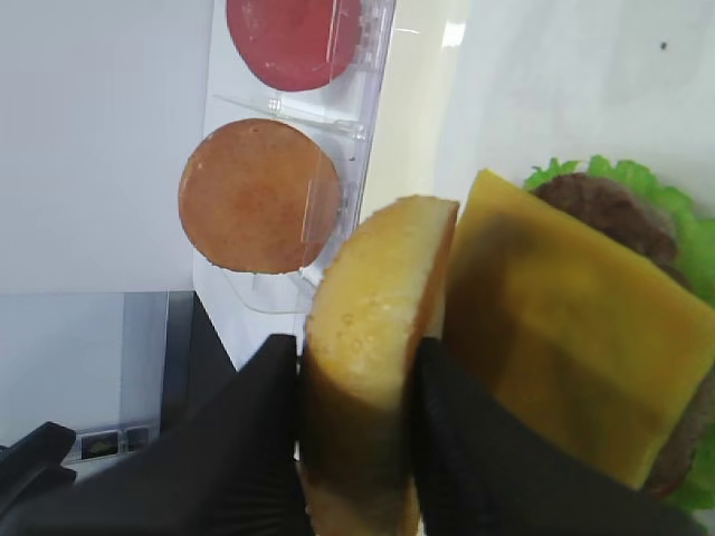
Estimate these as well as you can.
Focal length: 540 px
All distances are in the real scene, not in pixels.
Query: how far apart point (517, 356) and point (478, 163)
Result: 4.2 inches
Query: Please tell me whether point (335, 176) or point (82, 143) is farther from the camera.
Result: Point (82, 143)
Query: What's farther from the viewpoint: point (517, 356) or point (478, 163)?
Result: Point (478, 163)
